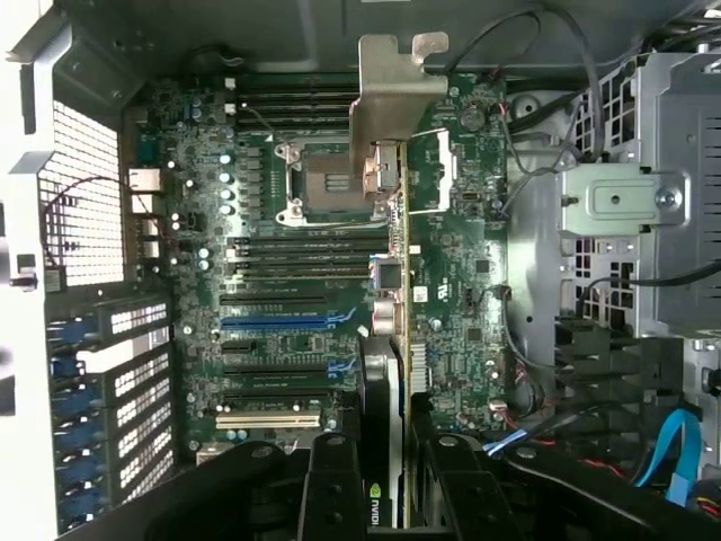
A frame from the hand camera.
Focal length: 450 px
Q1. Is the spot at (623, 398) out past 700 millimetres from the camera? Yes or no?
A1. No.

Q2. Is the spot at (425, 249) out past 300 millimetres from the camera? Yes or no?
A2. Yes.

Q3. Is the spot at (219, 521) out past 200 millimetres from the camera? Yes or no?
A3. No.

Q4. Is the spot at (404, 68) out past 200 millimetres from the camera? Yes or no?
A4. No.

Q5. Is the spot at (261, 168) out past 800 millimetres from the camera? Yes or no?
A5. No.

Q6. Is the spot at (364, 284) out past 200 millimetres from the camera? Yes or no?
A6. Yes.

